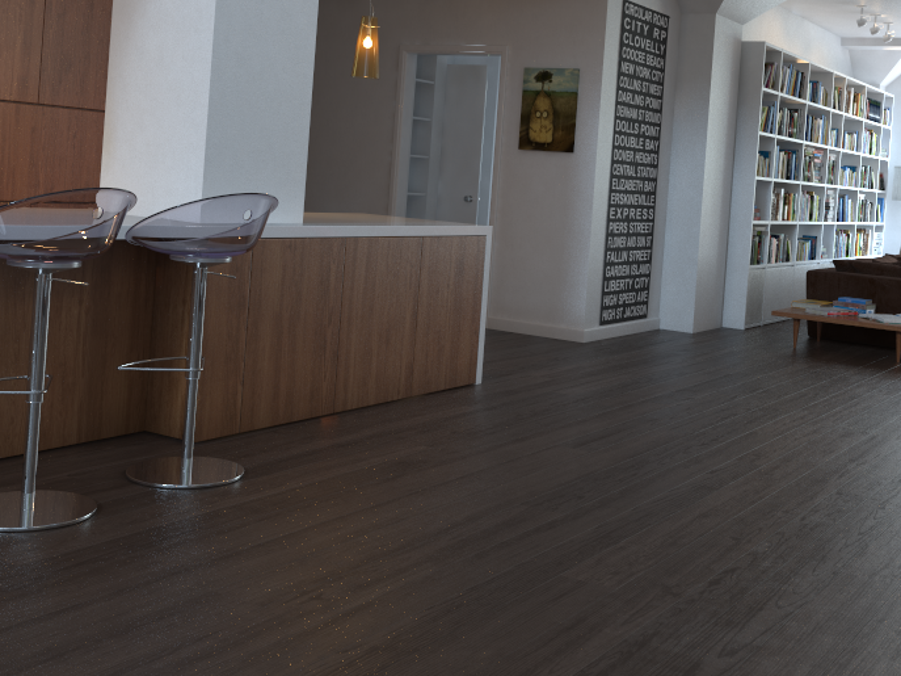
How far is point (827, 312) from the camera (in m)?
8.83
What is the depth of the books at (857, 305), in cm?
917.0
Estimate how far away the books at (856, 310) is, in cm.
916.5
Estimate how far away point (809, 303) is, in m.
9.24
